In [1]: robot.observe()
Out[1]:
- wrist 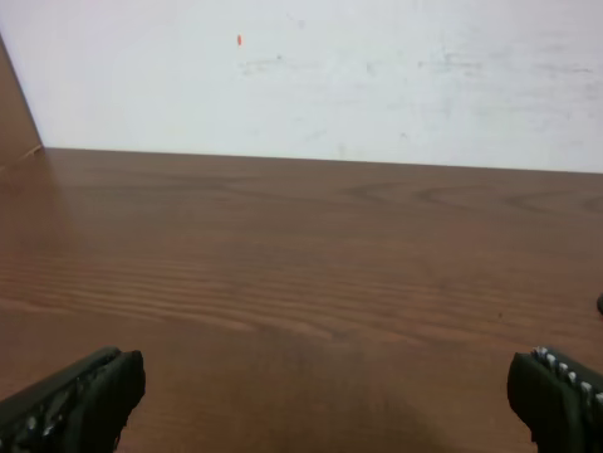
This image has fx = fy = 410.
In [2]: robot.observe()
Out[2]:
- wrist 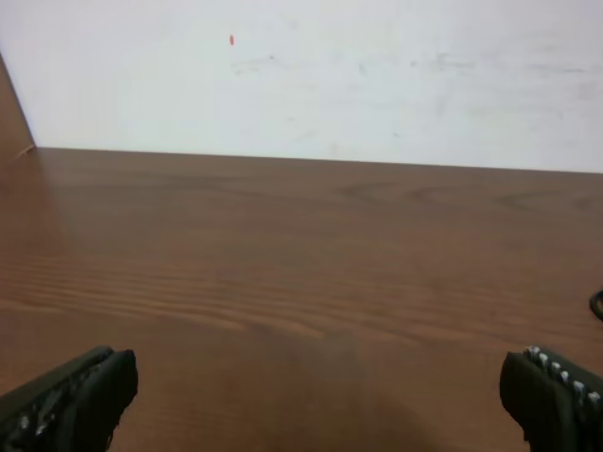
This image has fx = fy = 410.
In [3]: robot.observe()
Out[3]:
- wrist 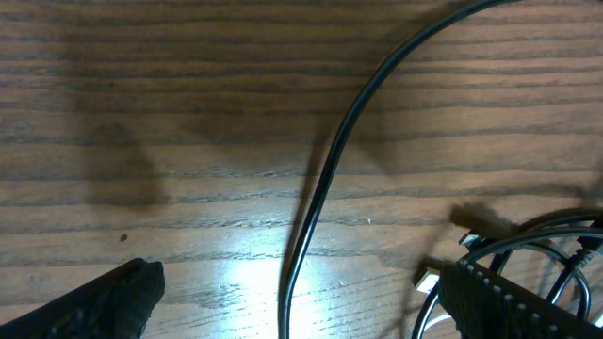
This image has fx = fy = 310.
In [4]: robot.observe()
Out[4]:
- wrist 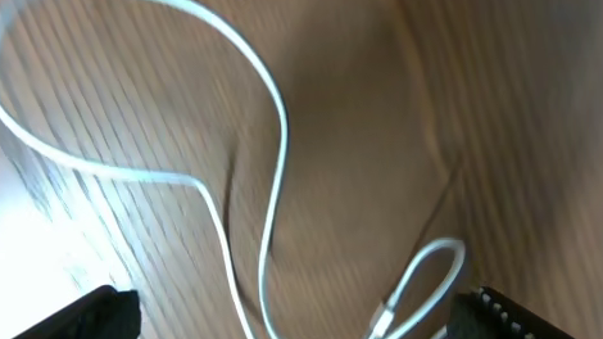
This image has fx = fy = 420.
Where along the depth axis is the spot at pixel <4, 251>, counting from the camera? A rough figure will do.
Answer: about 191 millimeters
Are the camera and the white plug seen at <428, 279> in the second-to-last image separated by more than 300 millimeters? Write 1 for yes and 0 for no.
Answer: 0
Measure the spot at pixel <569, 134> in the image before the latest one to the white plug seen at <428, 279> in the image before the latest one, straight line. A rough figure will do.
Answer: about 96 millimeters
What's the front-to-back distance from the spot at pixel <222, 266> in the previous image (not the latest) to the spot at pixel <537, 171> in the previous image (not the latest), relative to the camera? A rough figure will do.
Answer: about 21 millimeters
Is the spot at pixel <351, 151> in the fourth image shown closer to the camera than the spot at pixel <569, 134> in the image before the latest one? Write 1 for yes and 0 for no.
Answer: 0
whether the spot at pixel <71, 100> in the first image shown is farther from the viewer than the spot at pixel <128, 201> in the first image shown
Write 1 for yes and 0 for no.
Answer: 1
